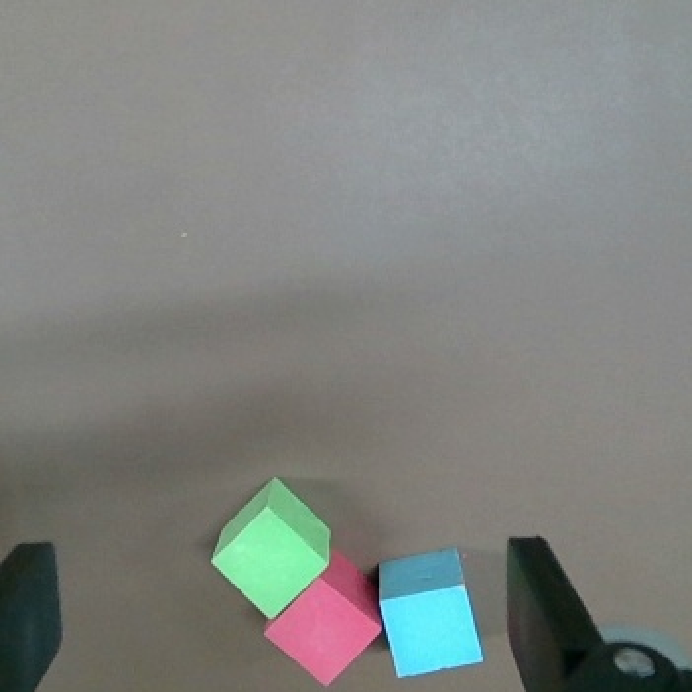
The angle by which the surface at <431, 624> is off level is 1°.
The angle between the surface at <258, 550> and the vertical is 89°.
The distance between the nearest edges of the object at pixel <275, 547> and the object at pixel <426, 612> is 4.4 cm.
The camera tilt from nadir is 11°.
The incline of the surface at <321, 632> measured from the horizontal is 0°.
